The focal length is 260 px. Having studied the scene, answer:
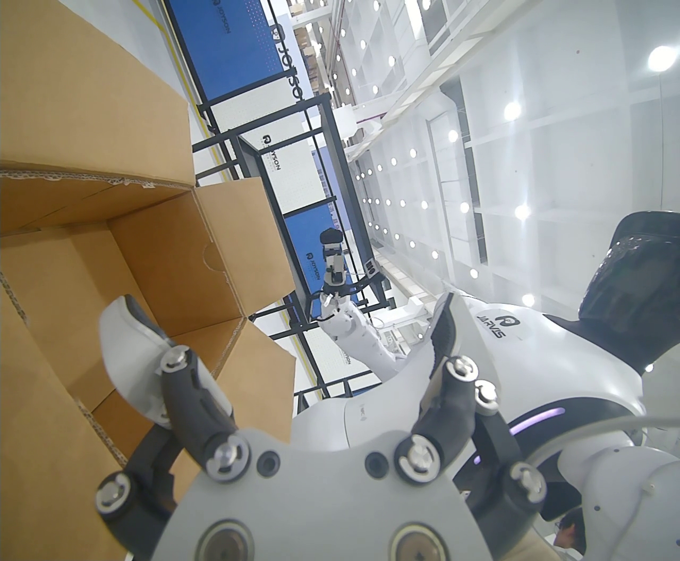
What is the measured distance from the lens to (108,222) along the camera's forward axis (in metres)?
0.394

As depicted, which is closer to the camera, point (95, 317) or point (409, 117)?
point (95, 317)

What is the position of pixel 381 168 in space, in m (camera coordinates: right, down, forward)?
(1.593, -3.259, 7.078)

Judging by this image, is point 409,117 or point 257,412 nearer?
point 257,412

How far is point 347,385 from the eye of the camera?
171.5cm

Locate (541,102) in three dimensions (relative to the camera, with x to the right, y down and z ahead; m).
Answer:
(3.344, -2.817, 3.617)

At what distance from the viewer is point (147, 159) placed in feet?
0.907

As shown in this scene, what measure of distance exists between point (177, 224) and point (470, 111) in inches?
239.02

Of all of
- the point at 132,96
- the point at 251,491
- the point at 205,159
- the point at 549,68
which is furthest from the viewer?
the point at 549,68

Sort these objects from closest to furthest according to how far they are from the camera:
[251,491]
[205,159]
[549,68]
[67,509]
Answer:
1. [251,491]
2. [67,509]
3. [205,159]
4. [549,68]

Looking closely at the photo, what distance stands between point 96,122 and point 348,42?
8132 millimetres

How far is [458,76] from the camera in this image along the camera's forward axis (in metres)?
4.647

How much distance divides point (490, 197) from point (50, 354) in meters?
6.166

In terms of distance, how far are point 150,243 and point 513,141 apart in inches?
224.92

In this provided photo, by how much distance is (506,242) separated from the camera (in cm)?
495.7

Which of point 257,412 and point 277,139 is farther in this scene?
point 277,139

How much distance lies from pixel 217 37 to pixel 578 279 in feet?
20.120

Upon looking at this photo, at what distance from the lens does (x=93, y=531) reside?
11.1 centimetres

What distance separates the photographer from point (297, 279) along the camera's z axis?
120.1 centimetres

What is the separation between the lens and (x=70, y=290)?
29.9 cm

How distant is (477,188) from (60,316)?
6.316 metres

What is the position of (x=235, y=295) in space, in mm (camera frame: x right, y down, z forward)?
(-155, 19, 438)

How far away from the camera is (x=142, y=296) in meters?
0.423
